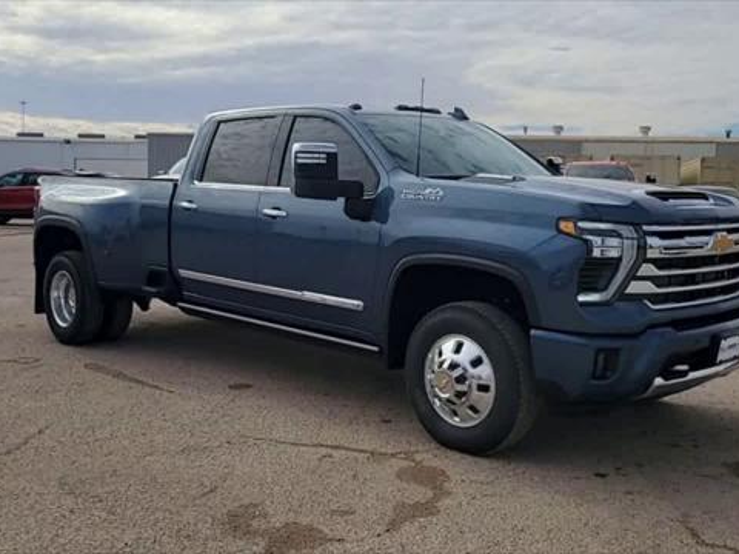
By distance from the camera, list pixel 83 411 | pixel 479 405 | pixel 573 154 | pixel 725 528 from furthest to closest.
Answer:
1. pixel 573 154
2. pixel 83 411
3. pixel 479 405
4. pixel 725 528

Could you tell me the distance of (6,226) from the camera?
2772cm

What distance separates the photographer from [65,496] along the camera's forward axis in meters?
4.34

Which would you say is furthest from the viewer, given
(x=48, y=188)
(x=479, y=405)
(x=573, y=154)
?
(x=573, y=154)

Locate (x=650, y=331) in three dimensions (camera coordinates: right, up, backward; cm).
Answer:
(138, -27, -452)

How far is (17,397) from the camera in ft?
20.1

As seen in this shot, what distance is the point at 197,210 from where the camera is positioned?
6647 mm

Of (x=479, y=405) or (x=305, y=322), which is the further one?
(x=305, y=322)

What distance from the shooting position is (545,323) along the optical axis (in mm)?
4577

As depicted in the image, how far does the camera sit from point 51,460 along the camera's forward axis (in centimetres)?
485

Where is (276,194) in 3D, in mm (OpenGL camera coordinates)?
(-607, 537, -6072)

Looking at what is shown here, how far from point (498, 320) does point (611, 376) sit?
662mm

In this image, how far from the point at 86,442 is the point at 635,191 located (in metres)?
3.26

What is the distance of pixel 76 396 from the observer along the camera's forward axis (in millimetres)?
6188

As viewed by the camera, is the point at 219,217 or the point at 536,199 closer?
the point at 536,199

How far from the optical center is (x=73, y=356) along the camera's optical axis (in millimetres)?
7518

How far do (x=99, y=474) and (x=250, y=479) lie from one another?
75 centimetres

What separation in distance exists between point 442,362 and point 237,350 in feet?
10.6

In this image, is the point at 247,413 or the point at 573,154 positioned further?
the point at 573,154

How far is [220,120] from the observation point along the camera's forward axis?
689 cm

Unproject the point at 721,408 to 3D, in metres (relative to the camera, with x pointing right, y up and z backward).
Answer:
(2.33, -0.87, -6.11)

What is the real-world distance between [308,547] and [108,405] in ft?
8.52

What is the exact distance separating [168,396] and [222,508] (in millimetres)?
2151
